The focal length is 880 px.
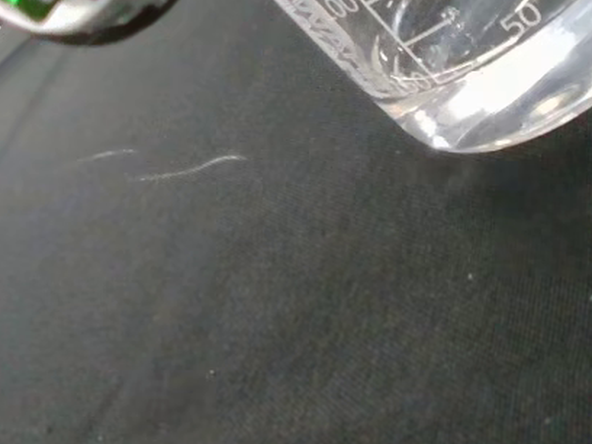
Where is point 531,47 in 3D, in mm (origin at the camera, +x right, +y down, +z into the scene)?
(37, -27, 138)

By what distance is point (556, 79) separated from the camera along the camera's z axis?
5.49 inches

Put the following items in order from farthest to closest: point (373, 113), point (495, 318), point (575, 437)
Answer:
point (373, 113), point (495, 318), point (575, 437)

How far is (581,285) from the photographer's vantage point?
0.120 metres

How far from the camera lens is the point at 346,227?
17.4cm

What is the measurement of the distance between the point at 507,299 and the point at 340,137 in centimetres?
7.9

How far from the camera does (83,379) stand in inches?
8.68

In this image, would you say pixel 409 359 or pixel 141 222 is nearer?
pixel 409 359

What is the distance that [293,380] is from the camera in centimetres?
15.5

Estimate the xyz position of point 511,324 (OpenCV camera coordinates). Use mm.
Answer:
(31, 15, 126)

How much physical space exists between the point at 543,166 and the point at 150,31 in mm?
276

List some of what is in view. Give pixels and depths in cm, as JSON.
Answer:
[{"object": "cloth", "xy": [353, 343], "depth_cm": 14.9}]

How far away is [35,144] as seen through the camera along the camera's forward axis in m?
0.415

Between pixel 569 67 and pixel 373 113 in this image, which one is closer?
pixel 569 67

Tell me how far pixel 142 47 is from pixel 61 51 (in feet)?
0.480

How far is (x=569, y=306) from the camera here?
0.392 ft

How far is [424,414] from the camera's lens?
5.00 inches

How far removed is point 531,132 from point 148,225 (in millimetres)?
135
